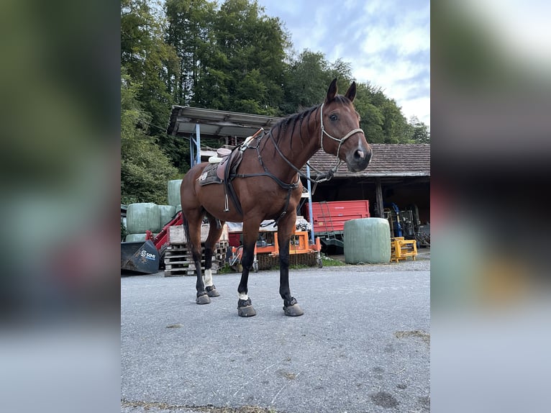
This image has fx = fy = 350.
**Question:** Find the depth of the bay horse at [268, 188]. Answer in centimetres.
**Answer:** Looks like 317 centimetres.

